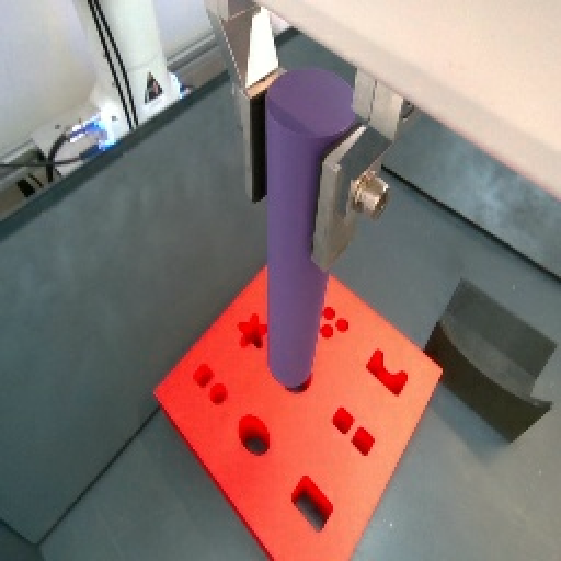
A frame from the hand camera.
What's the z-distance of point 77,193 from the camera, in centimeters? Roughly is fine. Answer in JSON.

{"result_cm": 37}

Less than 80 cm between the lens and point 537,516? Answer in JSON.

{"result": true}

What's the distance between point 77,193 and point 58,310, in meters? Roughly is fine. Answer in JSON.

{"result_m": 0.10}

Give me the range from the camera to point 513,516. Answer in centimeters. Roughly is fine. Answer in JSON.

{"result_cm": 36}

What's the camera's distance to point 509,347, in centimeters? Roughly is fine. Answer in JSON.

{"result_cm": 43}

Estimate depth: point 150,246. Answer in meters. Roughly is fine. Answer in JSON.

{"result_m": 0.41}

